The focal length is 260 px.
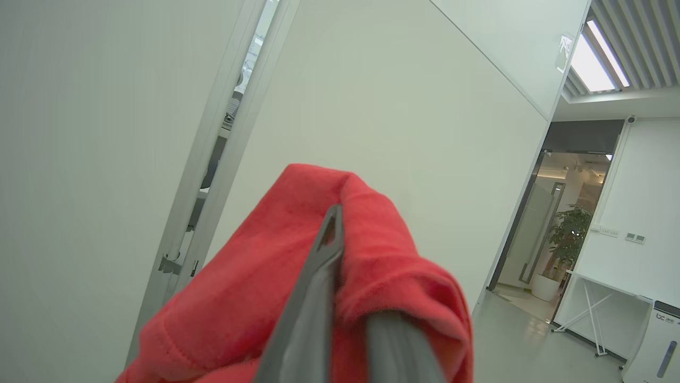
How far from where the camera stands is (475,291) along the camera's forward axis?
93.3cm

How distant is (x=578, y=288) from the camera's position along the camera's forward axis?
2.813m

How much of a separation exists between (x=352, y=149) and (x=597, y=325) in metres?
3.614

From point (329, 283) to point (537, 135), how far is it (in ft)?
3.690

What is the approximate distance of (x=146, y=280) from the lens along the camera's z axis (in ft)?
1.589

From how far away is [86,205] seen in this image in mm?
423

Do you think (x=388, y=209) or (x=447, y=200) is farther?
(x=447, y=200)

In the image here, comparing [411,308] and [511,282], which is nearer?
[411,308]

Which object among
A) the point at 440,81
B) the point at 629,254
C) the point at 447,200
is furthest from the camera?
the point at 629,254

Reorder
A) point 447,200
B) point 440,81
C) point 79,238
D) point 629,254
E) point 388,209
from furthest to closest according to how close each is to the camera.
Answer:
point 629,254 → point 447,200 → point 440,81 → point 79,238 → point 388,209

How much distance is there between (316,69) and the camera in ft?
1.751

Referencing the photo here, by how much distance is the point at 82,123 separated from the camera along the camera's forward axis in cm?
40.0

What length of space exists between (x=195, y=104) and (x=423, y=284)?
20.47 inches

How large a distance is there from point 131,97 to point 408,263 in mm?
536

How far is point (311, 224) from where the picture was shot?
0.111 metres

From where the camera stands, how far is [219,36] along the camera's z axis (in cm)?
45.8

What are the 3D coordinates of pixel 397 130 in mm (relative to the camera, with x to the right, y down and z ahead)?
(146, -153, 649)

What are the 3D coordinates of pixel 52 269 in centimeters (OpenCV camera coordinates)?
(-48.4, 13.2, 41.5)

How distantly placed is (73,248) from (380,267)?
588mm

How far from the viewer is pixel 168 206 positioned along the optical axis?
0.479 m

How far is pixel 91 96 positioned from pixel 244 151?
0.815 feet

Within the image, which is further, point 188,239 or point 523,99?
point 523,99

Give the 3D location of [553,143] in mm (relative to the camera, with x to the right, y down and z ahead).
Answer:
(3029, -683, 3593)
